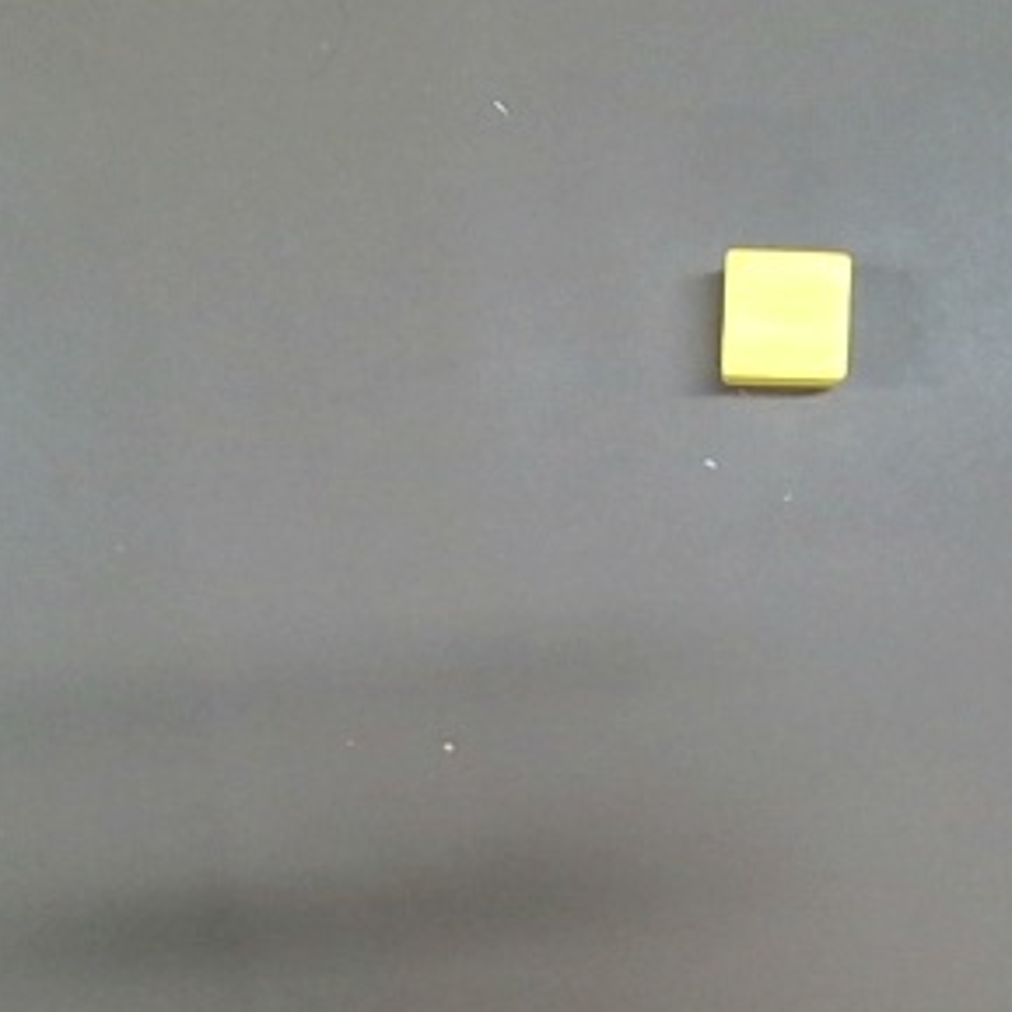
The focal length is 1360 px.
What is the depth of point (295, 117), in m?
0.571
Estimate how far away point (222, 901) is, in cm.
63.1
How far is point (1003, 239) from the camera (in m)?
0.575
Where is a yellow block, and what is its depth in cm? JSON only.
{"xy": [782, 292], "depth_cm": 53.4}
